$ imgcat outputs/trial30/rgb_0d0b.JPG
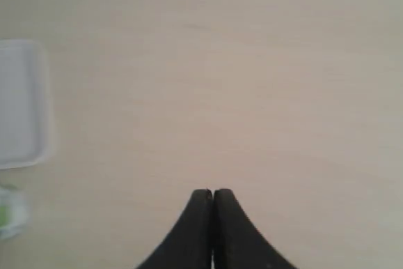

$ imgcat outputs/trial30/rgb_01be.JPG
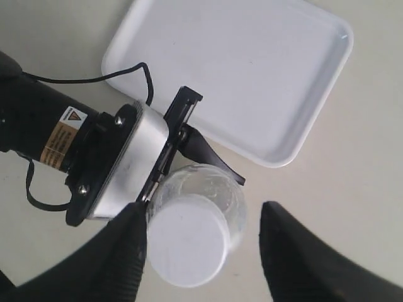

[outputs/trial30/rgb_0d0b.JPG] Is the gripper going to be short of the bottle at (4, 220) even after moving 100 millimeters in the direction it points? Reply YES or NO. YES
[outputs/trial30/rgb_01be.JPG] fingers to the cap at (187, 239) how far I'd put it at 27 millimeters.
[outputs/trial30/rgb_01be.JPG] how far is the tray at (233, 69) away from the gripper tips 290 millimeters away.
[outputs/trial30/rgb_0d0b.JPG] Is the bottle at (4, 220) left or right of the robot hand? Hmm, left.
